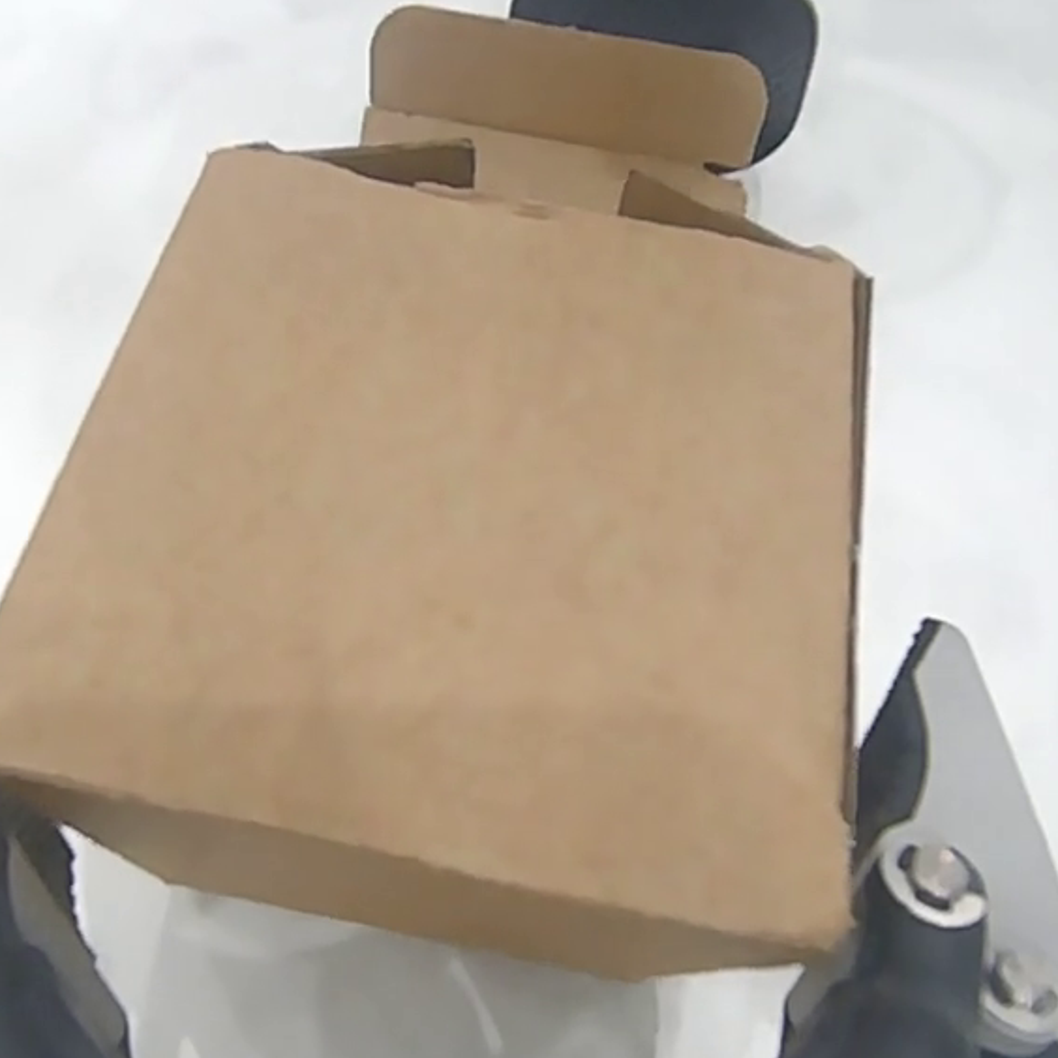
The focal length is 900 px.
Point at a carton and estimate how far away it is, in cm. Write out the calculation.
Location: (453, 518)
Endpoints: (96, 396), (854, 556)
Apparent size = sqrt((854 - 96)**2 + (556 - 396)**2) = 775 px
Physical size ~ 7.9 cm
Distance = focal length * physical size / apparent size = 900 * 7.9 / 775 = 9.2 cm
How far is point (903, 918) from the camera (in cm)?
7.7
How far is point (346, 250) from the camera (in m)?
0.101
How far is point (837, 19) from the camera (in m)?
0.245
